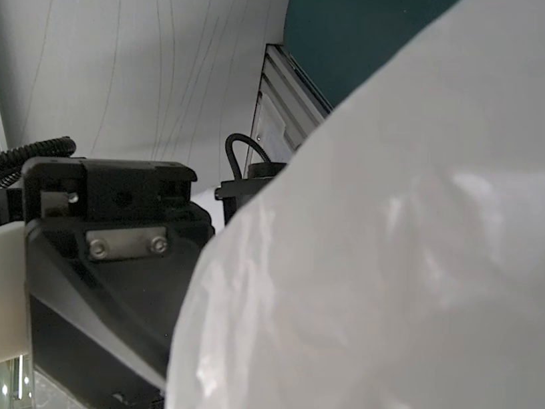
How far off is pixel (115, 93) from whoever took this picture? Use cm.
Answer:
70.1 centimetres
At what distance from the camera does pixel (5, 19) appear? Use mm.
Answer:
599 millimetres
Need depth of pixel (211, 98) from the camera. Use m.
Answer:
0.757 metres
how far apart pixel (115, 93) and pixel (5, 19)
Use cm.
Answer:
15.9 centimetres
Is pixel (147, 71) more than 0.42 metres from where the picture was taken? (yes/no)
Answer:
yes
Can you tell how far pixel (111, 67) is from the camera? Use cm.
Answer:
67.8 centimetres
